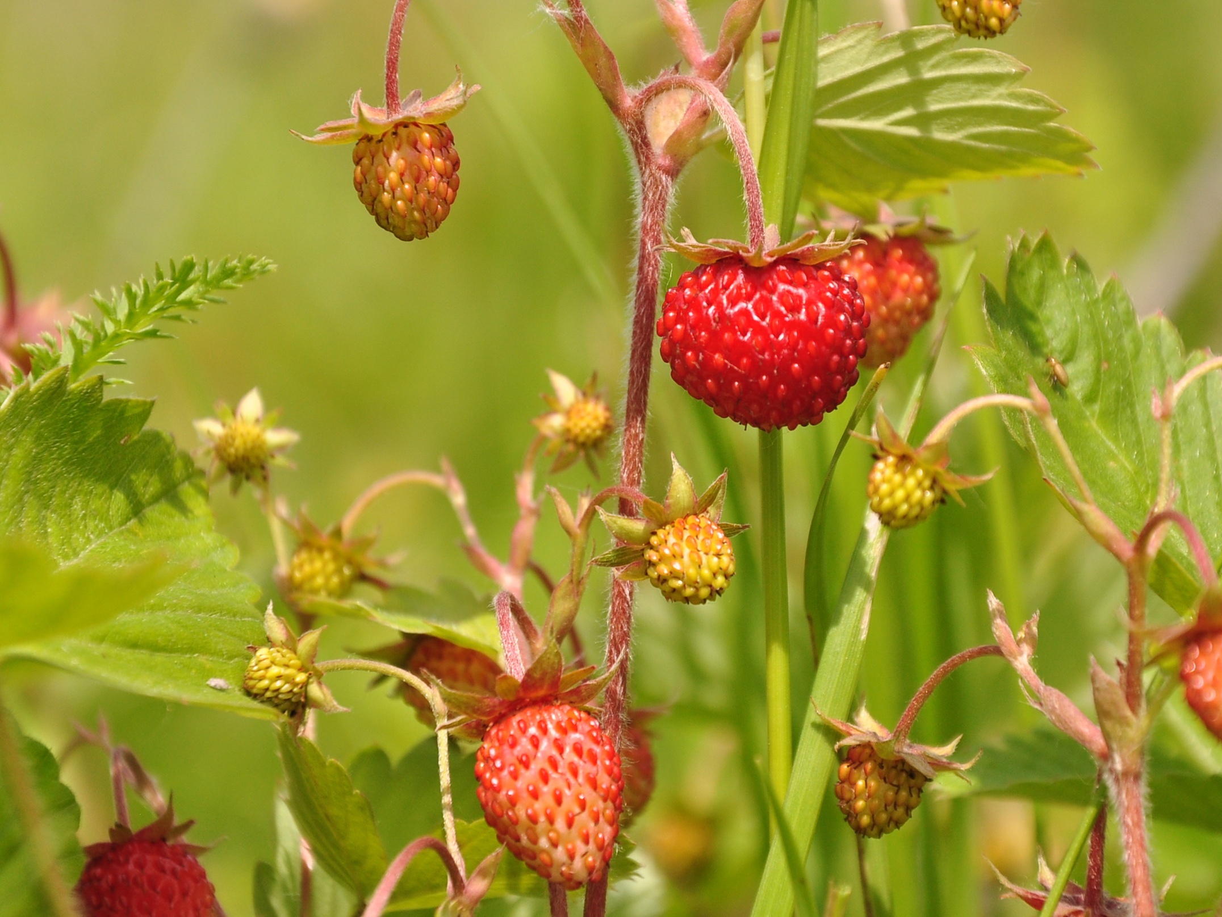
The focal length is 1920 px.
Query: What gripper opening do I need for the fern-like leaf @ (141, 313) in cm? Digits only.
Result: 0.4
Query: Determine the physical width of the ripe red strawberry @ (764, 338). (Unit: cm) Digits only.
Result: 1.4
